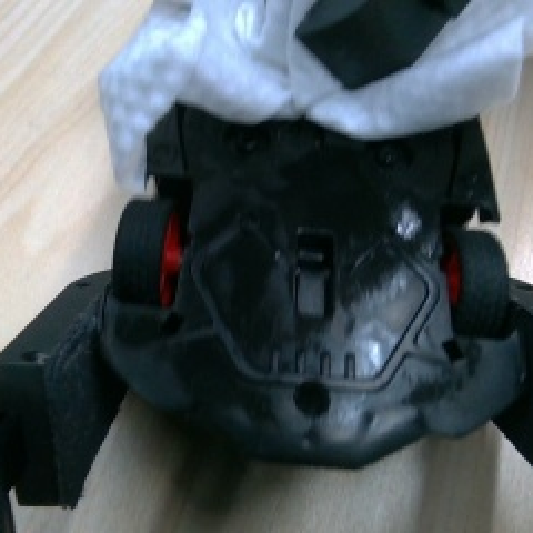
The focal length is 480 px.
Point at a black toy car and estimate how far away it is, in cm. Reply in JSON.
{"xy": [307, 327], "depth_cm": 7.0}
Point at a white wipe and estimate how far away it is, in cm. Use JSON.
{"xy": [216, 56], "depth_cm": 7.2}
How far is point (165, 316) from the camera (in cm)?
7.4
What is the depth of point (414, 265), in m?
0.074
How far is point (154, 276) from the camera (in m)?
0.076
